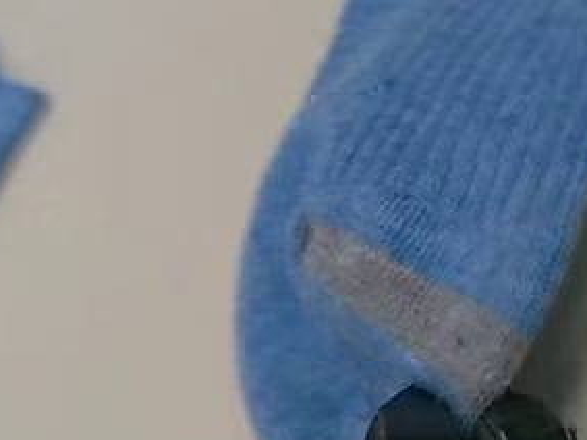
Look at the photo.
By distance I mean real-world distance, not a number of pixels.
* **measured distance pixel (476, 243) to pixel (378, 88):** 28 millimeters
* **camera-to-pixel (558, 102) distance:** 105 millimeters
* **camera-to-pixel (378, 88) distance:** 112 millimeters
* **measured depth of pixel (343, 279):** 98 millimeters
* **viewer distance to pixel (424, 262):** 95 millimeters
